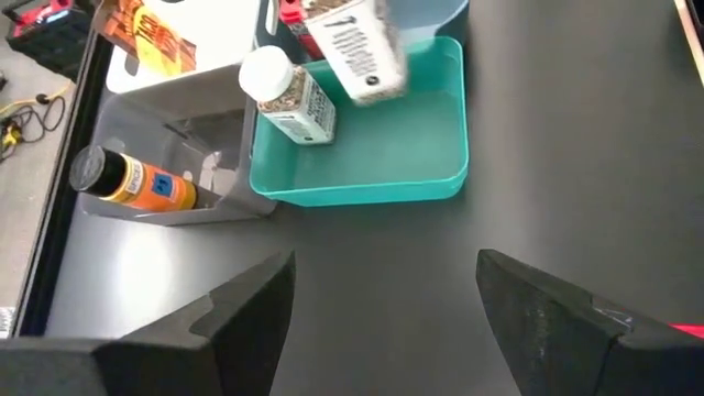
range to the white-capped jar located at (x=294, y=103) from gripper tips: 22.5 cm
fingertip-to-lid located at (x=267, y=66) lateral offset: left by 8.2 cm
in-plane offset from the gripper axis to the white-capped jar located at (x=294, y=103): left by 6.2 cm / up by 3.0 cm
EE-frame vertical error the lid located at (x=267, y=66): up by 6.0 cm
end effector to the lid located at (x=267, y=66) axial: 21.0 cm
